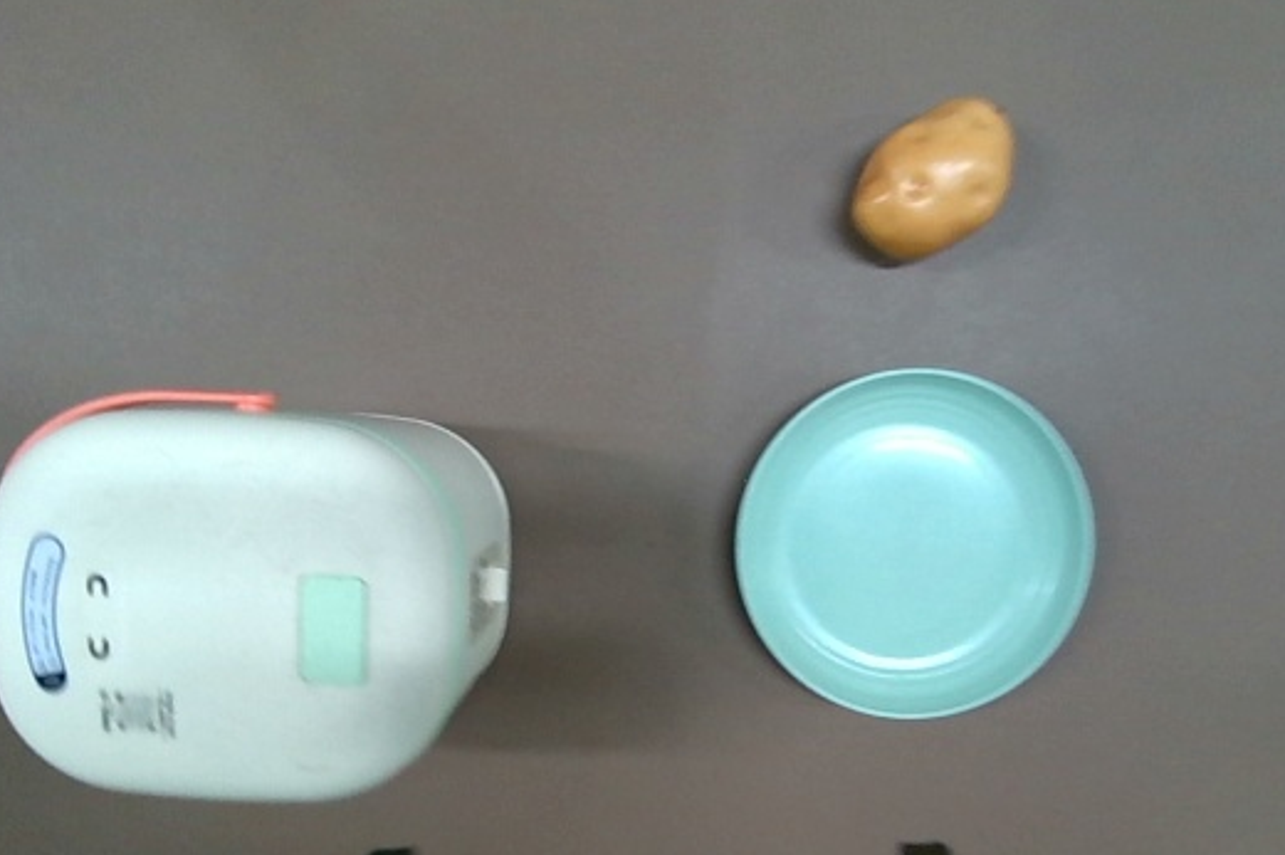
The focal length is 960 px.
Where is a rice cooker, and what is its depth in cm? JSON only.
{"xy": [235, 606], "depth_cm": 37.0}
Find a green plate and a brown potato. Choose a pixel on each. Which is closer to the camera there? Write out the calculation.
Green plate: at (913, 542), depth ~ 54.6 cm
Brown potato: at (932, 181), depth ~ 47.6 cm
Comparison: 47.6 < 54.6
Answer: brown potato
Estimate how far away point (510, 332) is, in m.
0.537
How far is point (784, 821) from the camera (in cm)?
57.3
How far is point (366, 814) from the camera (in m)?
0.572
